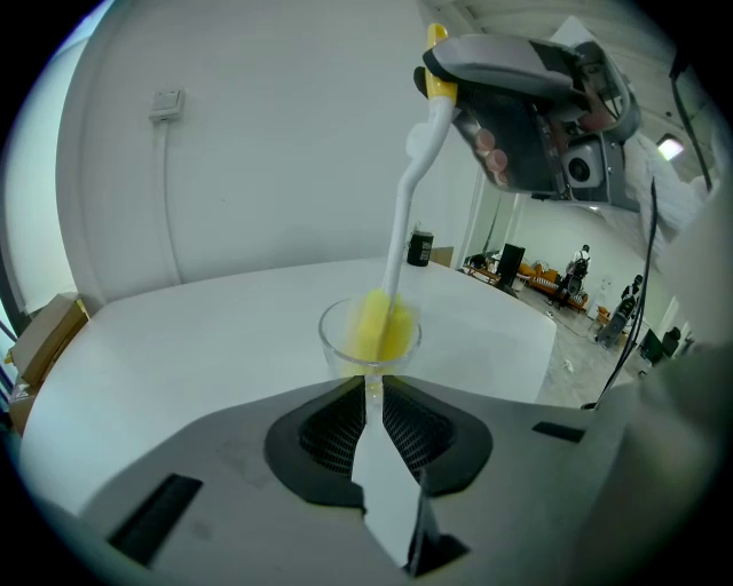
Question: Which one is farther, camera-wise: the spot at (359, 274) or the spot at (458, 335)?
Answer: The spot at (359, 274).

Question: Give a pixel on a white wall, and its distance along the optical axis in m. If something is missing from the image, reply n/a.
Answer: (252, 148), 0.339 meters

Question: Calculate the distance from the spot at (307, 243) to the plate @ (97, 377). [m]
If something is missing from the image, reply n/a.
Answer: n/a

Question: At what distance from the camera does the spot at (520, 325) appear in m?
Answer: 0.323 meters.

